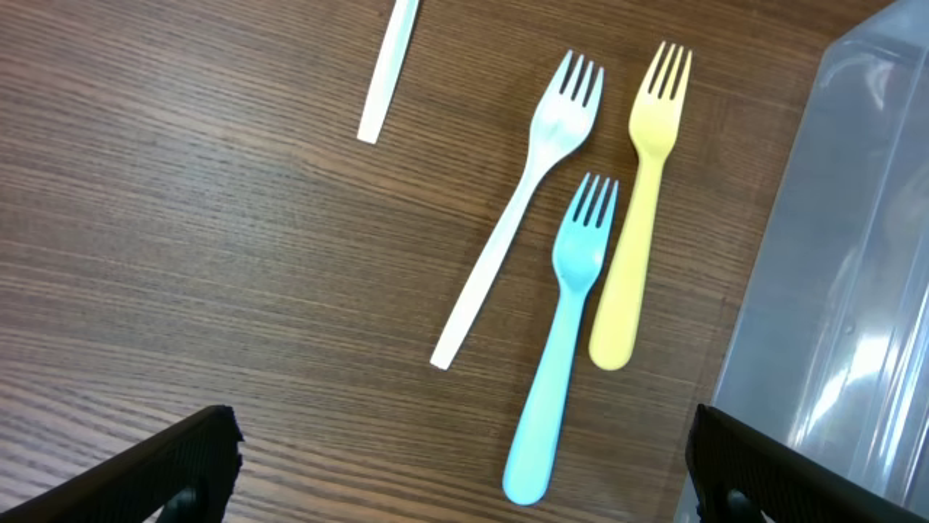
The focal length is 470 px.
How far apart are the jaw tips and the blue fork at (582, 240) (cm)? A rough figure will do. Just the number.
15
The white fork at (566, 111) sideways from the fingers: how far (cm)? A rough figure will do.
right 5
If you want to line up with the white handle at (488, 263), is it a left or a right move?
right
Would the jaws have to travel up or down in the wrist-cam image to be aimed directly at the white fork at (566, 111)?
up
Left of the end effector or right of it, where's the pale-yellow plastic fork at (659, 100)?
right
